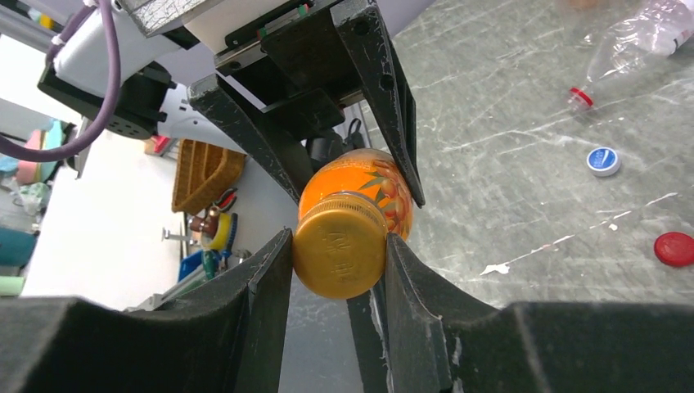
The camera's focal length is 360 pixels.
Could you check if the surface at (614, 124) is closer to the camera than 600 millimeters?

yes

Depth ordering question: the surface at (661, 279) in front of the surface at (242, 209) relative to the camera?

yes

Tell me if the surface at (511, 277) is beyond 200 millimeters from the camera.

yes

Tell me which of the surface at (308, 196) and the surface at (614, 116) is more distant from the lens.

The surface at (614, 116).

